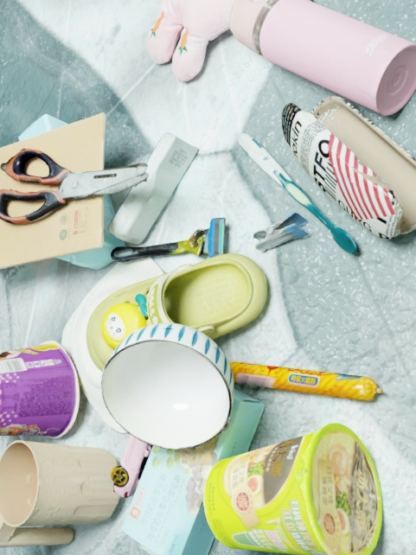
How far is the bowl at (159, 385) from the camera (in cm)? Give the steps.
Edge pixels: (101, 385), (234, 385)
Real size parallel to the image plane ≈ 11.8 cm
Apparent size = 234 − 101 = 133 px
Focal length ≈ 790 px
Depth = focal length × real size / apparent size = 790 × 11.8 / 133 = 70.1 cm
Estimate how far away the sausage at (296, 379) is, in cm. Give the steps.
Edge pixels: (231, 372), (382, 391)
Real size parallel to the image plane ≈ 13.9 cm
Apparent size = √((382 − 231)² + (391 − 372)²) = 152 px
Depth = focal length × real size / apparent size = 790 × 13.9 / 152 = 72.2 cm
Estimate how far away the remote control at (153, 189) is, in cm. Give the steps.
Edge pixels: (183, 140), (122, 241)
Real size parallel to the image plane ≈ 12.6 cm
Apparent size = √((183 − 122)² + (241 − 140)²) = 118 px
Depth = focal length × real size / apparent size = 790 × 12.6 / 118 = 84.4 cm
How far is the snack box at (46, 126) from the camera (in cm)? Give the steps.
Edge pixels: (47, 114), (98, 269)
Real size parallel to the image plane ≈ 18.7 cm
Apparent size = √((98 − 47)² + (269 − 114)²) = 163 px
Depth = focal length × real size / apparent size = 790 × 18.7 / 163 = 90.6 cm
